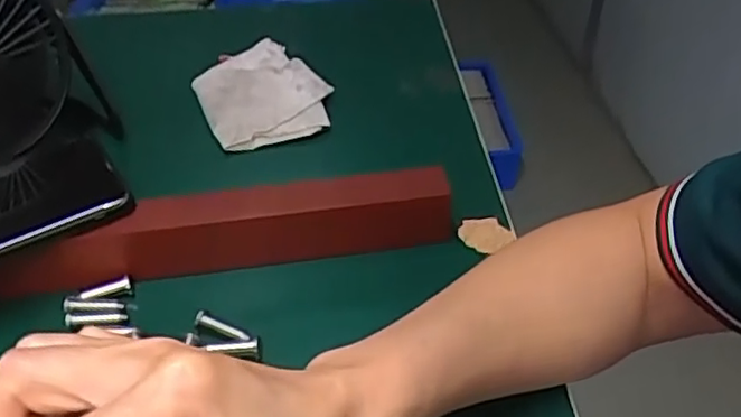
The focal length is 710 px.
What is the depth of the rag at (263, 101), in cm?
53.4
